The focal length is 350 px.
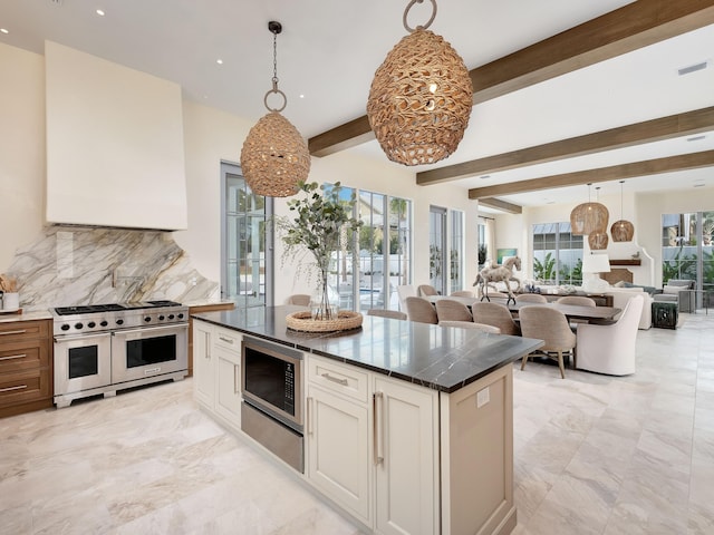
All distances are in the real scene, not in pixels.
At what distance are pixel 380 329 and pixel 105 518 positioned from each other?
1843 mm

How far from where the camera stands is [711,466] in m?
2.32

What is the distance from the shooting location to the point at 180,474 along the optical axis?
7.43ft

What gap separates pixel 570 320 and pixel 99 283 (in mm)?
5330

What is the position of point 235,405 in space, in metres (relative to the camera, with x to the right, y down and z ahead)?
(-0.88, 1.00, 2.58)

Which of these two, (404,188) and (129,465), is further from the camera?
(404,188)

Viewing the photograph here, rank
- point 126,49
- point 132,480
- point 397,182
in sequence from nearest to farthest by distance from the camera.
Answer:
point 132,480, point 126,49, point 397,182

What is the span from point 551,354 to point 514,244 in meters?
8.59

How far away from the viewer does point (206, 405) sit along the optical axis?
116 inches

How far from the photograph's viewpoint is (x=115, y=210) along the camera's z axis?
3521 mm

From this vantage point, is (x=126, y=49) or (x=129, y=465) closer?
(x=129, y=465)

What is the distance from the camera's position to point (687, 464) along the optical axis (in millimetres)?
2346

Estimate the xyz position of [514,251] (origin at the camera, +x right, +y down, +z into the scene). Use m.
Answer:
(5.53, -0.57, 12.44)

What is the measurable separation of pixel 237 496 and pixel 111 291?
9.71 ft

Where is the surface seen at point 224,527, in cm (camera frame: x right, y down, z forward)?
(-67, 133, 181)

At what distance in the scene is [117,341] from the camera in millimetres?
3490

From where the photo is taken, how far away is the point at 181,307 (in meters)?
3.88

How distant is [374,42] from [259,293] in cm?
345

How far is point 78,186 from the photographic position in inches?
131

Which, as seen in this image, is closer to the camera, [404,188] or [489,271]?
[489,271]

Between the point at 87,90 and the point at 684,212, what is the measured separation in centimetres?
1301

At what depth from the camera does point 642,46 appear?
278 centimetres

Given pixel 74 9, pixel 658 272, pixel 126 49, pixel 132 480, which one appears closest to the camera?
pixel 132 480
